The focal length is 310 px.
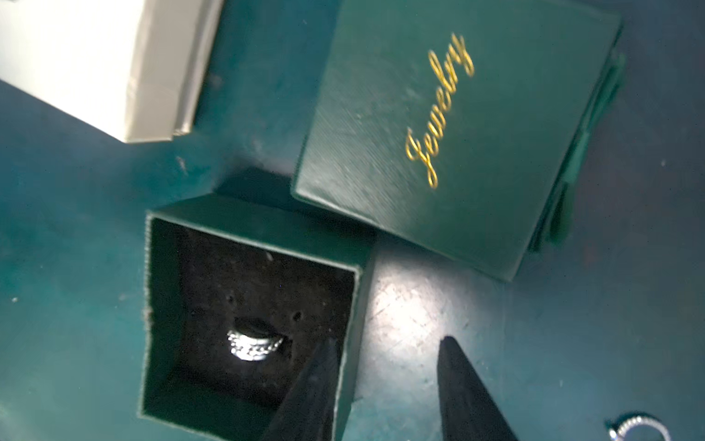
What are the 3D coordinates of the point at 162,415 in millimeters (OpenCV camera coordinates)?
(-75, 71, 138)

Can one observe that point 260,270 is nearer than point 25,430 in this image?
Yes

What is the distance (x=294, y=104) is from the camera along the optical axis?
13.0 centimetres

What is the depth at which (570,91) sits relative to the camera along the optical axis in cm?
8.5

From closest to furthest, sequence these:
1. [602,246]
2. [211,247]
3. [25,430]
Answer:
[602,246]
[211,247]
[25,430]

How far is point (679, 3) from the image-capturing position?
0.287ft

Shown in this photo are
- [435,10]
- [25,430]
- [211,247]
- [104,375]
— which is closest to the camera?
[435,10]

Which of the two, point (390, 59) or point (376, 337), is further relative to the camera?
point (376, 337)

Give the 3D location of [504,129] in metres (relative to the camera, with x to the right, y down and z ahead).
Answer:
(0.048, -0.027, 0.091)

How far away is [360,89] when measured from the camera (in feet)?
0.323

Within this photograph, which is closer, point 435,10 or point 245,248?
point 435,10

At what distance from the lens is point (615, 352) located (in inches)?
4.63

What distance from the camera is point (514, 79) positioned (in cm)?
8.7

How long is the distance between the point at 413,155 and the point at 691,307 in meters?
0.116

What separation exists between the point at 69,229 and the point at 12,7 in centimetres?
10.1

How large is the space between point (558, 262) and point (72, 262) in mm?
236

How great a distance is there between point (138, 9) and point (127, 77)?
0.020m

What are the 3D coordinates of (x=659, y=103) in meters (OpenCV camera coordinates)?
(0.106, -0.037, 0.095)

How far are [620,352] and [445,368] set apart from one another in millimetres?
85

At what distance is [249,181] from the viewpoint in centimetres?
14.3

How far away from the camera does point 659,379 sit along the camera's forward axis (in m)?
0.115

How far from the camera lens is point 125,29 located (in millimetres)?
103

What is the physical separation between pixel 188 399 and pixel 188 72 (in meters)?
0.126
